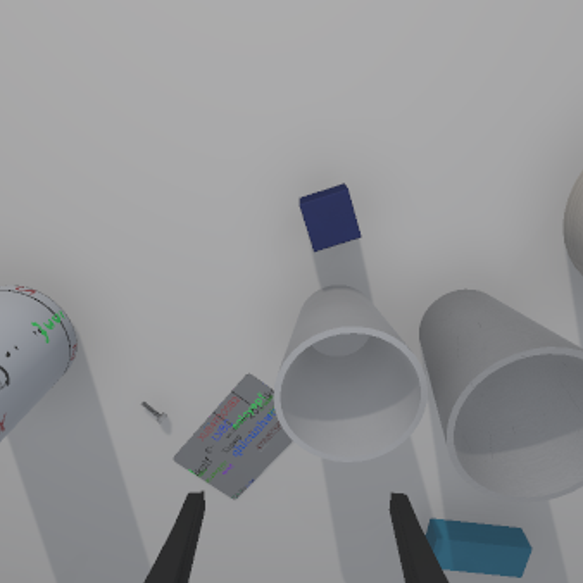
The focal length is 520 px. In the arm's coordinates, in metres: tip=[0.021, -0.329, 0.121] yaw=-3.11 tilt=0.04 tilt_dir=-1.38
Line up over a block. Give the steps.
Block: at (330, 218)
Going straight down, the gripper lands at: (299, 330)
Offset right in the image ≈ 0.015 m
Offset up in the image ≈ 0.059 m
Image right, in the arm's axes = (cos(yaw), sin(yaw)) = (cos(-3.11), sin(-3.11)) = (-1.000, -0.032)
Image up, in the arm's axes = (-sin(yaw), cos(yaw)) = (0.032, -1.000)
Move = offset right × image right + offset up × image up = 0.015 × (-1.000, -0.032) + 0.059 × (0.032, -1.000) = (-0.013, -0.059) m
Goal = tip + move = (0.021, -0.329) + (-0.013, -0.059) = (0.008, -0.388) m
Length of the move = √((-0.013)² + (-0.059)²) = 0.060 m
Already lined up (within 0.02 m)? 0.060 ≥ 0.02, so no
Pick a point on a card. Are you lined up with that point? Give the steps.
Card: at (237, 438)
Going straight down, the gripper lands at: (299, 330)
Offset right in the image ≈ -0.042 m
Offset up in the image ≈ -0.092 m
Image right, in the arm's axes = (cos(yaw), sin(yaw)) = (cos(-3.11), sin(-3.11)) = (-1.000, -0.032)
Image up, in the arm's axes = (-sin(yaw), cos(yaw)) = (0.032, -1.000)
Move = offset right × image right + offset up × image up = -0.042 × (-1.000, -0.032) + (-0.092) × (0.032, -1.000) = (0.039, 0.093) m
Goal = tip + move = (0.021, -0.329) + (0.039, 0.093) = (0.060, -0.236) m
Length of the move = √(0.039² + 0.093²) = 0.101 m
Lined up (within 0.02 m)? 0.101 ≥ 0.02, so no
